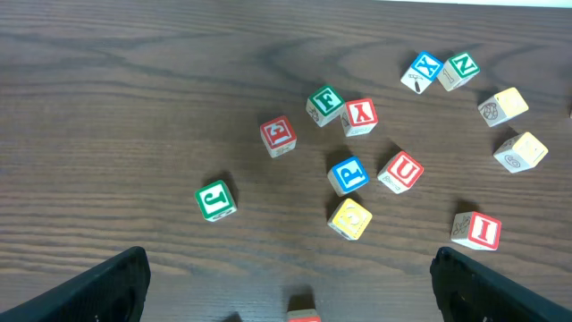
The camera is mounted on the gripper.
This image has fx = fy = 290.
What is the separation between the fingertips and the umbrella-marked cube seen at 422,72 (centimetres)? roughly 31.2 cm
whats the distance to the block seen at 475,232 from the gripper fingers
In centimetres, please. roughly 26.8 cm
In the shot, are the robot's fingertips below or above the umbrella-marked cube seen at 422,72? below
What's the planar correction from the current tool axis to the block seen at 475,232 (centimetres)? right: 18.6 cm / down: 11.6 cm
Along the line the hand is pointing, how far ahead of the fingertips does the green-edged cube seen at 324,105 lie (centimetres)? roughly 23.8 cm
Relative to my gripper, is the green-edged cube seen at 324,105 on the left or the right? right
